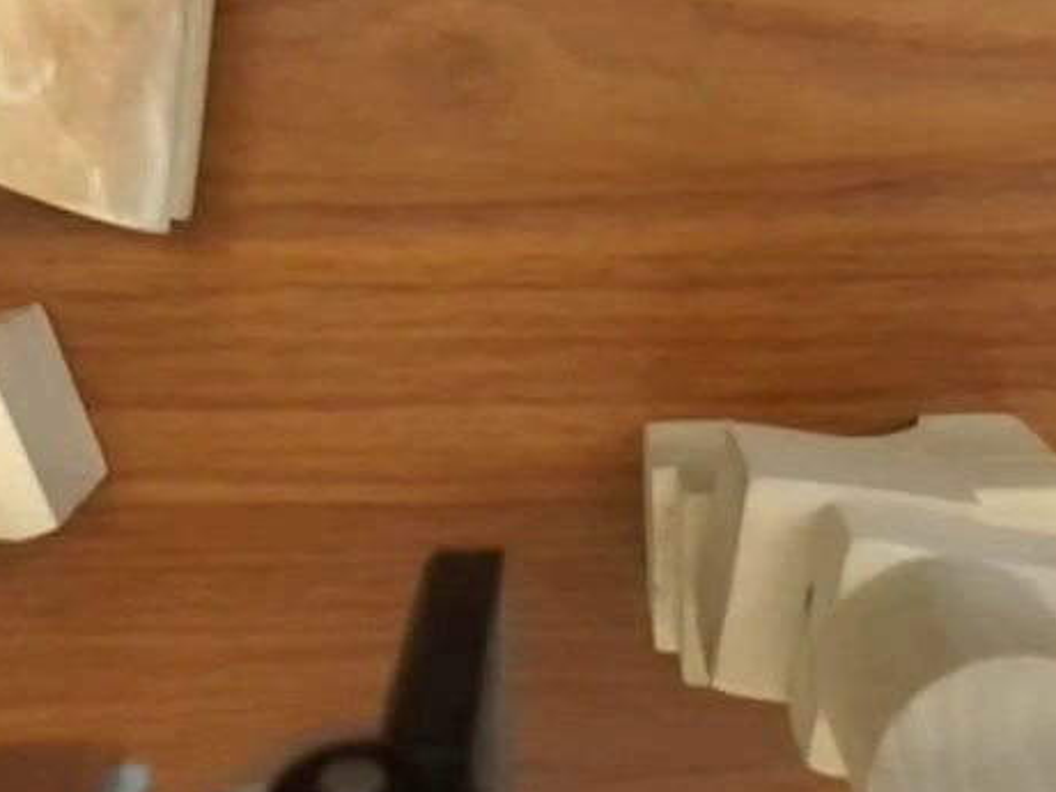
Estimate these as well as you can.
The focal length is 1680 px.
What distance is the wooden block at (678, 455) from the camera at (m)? Around 0.257 m
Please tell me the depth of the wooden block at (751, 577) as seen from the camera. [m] Around 0.208 m
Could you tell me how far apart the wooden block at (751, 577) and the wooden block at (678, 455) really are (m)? Around 0.052 m
